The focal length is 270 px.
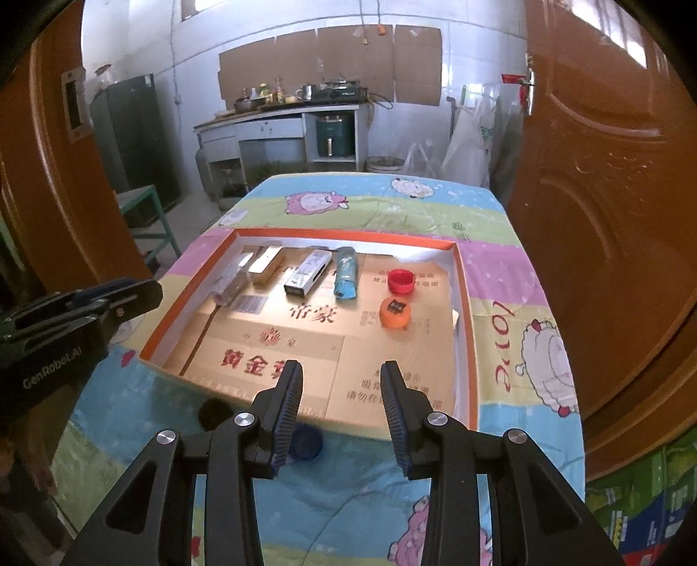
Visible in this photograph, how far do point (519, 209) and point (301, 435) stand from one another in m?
0.997

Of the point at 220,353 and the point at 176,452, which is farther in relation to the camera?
the point at 220,353

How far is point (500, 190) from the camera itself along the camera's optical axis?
1.265 m

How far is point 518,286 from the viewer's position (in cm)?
29.5

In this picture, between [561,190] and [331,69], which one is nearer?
[561,190]

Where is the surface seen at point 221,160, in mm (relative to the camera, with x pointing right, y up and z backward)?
(-916, 1027, -1663)

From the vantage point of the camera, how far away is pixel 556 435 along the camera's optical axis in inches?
6.28

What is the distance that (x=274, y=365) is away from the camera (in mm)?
233

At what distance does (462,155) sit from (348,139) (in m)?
0.738

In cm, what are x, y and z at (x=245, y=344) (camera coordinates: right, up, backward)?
(-9.6, -4.6, -24.9)

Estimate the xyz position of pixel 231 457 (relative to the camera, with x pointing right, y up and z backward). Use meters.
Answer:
(-0.031, -0.044, -0.060)

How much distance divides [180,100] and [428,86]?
2261mm

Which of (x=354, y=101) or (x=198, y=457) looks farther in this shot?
(x=354, y=101)

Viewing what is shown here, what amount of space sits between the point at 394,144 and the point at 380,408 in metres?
2.011

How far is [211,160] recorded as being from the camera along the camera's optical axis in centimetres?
167.5

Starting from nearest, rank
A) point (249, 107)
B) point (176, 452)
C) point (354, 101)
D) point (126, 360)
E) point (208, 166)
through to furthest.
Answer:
point (176, 452) → point (126, 360) → point (354, 101) → point (249, 107) → point (208, 166)

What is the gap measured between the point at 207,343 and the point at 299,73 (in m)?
2.184

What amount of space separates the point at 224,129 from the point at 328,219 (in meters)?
1.682

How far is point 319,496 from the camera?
0.153 metres

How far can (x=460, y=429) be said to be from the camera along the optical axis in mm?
71

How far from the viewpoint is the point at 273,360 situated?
23.6cm

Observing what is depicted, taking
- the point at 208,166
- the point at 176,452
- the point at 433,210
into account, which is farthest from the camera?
the point at 208,166

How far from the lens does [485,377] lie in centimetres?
21.2
